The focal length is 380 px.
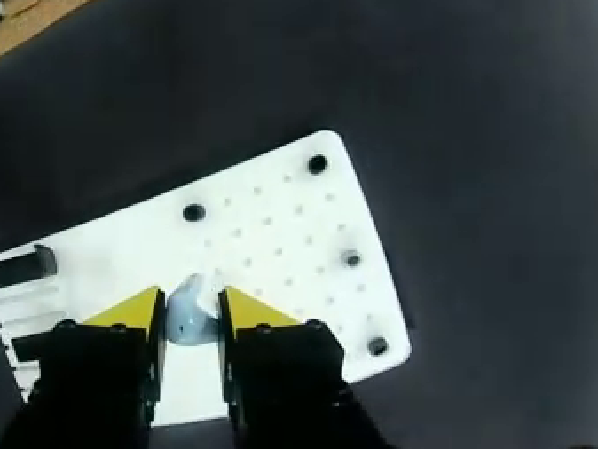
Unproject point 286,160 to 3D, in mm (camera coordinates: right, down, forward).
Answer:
(-7, -39, 231)

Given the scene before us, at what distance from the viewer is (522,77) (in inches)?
9.31

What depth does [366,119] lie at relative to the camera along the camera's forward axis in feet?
0.778

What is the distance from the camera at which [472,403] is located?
0.781ft

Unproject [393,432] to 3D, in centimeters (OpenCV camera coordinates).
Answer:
(7.6, 15.1, 23.8)

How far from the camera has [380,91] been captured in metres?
0.237

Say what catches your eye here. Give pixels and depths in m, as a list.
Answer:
- small pale earbud (187, 316): 0.101 m
- white board (270, 247): 0.232 m

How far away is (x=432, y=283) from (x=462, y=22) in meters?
0.187

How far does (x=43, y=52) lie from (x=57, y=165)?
0.108m

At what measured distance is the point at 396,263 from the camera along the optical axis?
0.779 ft

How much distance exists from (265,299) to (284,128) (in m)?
0.109

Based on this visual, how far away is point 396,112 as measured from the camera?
0.778 feet

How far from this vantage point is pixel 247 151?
0.237m

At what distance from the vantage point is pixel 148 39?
23.8cm

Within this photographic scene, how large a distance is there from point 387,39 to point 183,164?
6.58 inches
